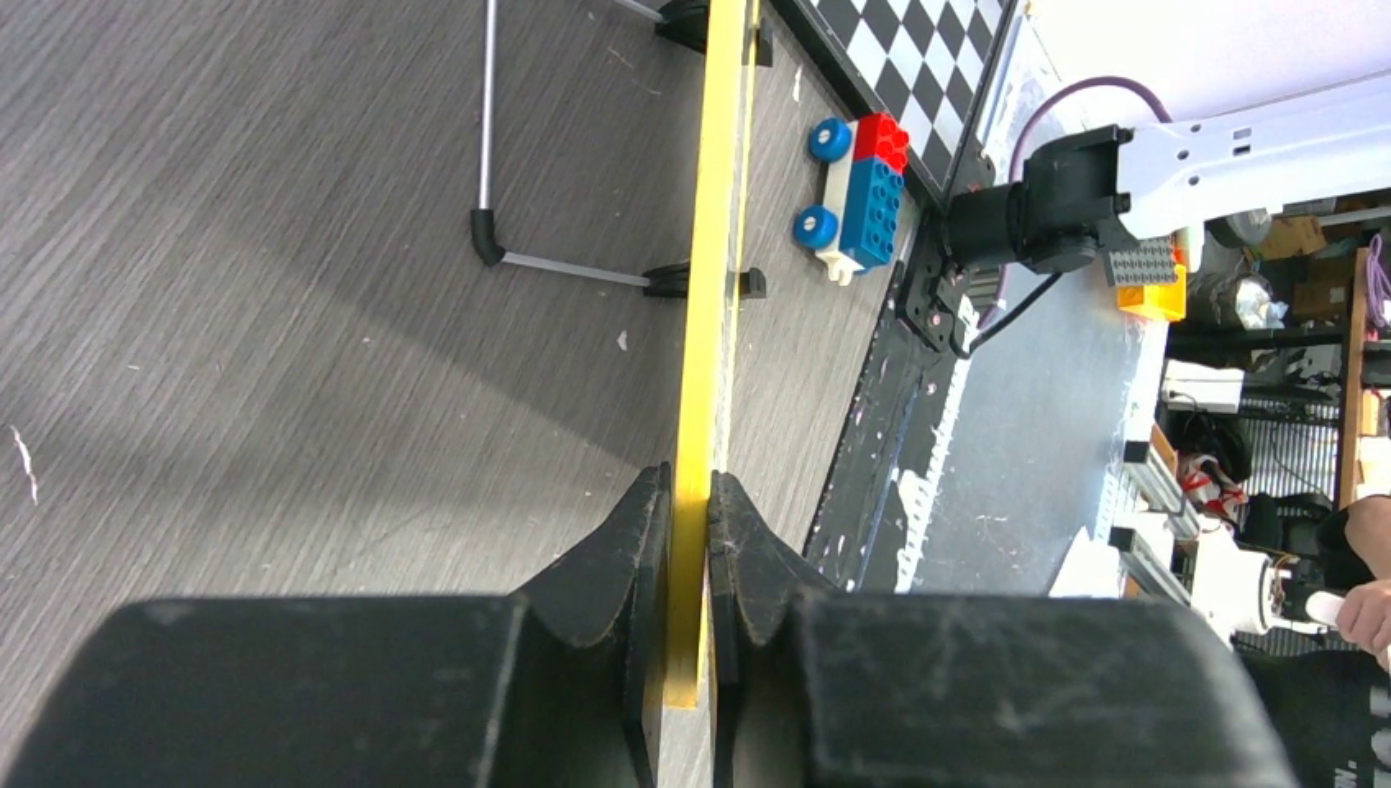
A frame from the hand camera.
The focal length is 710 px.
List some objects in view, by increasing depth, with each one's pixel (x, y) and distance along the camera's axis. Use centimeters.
- black white checkered board: [925, 61], 54.6 cm
- cardboard box: [1370, 406], 250.2 cm
- cardboard box: [1313, 299], 382.3 cm
- cardboard box: [1342, 268], 398.2 cm

